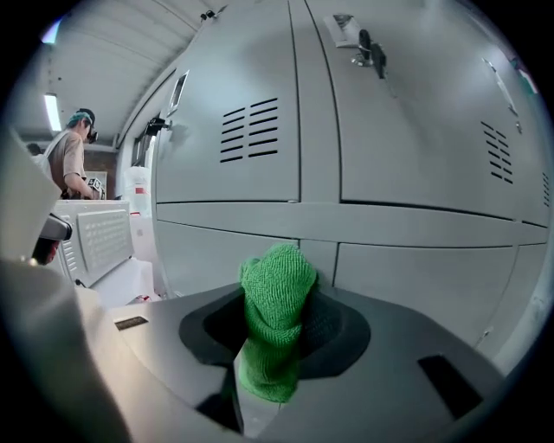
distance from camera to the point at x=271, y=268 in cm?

7.1

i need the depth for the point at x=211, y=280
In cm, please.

14.9

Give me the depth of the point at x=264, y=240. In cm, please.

11.3

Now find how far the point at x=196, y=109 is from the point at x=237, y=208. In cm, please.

16.2

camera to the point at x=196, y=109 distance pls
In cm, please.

13.3

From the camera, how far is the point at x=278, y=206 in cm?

10.5

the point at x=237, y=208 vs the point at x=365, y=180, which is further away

point at x=237, y=208

